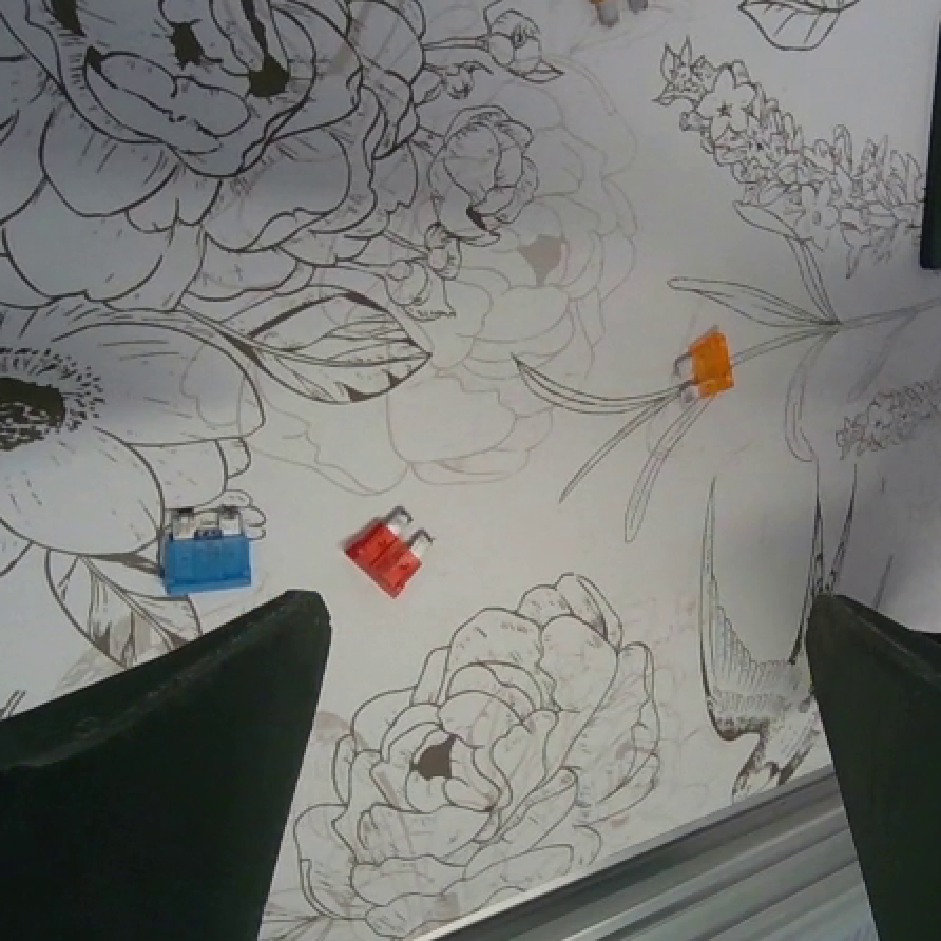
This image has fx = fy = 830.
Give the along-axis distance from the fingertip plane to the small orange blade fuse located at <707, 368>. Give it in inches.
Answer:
5
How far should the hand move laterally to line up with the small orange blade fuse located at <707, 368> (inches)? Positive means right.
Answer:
+2
